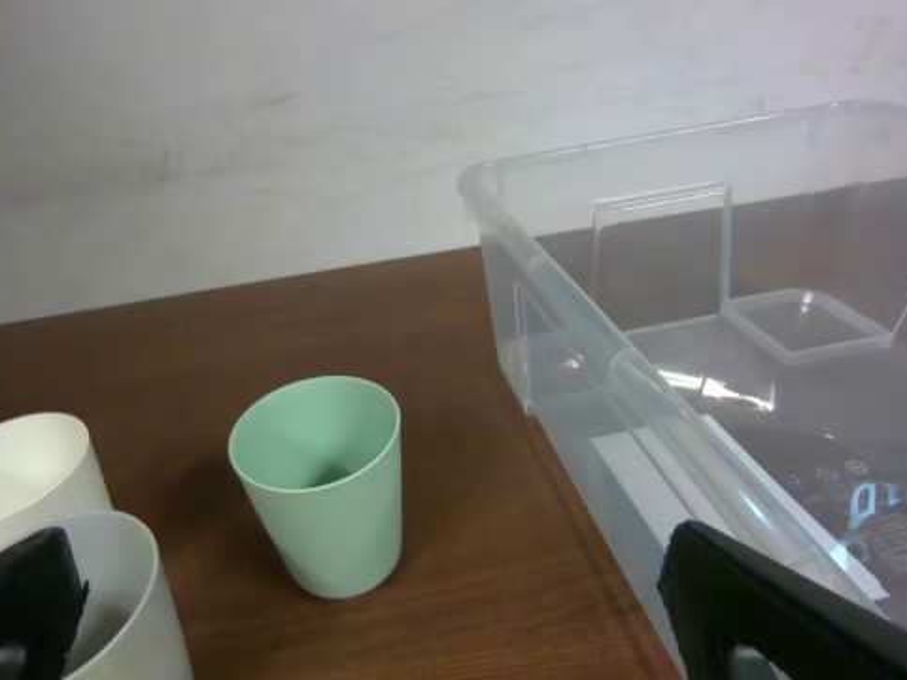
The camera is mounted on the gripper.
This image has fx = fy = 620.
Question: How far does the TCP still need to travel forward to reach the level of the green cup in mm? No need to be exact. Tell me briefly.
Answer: Roughly 190 mm.

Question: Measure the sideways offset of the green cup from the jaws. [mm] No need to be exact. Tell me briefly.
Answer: About 32 mm left.

